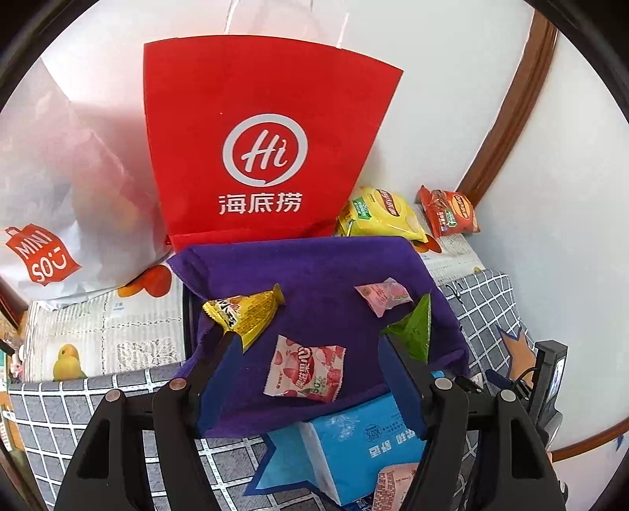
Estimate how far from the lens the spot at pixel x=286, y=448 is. ~19.5 cm
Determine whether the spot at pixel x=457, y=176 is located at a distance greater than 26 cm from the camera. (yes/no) Yes
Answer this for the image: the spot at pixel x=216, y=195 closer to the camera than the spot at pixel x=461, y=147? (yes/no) Yes
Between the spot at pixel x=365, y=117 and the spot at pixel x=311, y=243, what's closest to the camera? The spot at pixel x=365, y=117
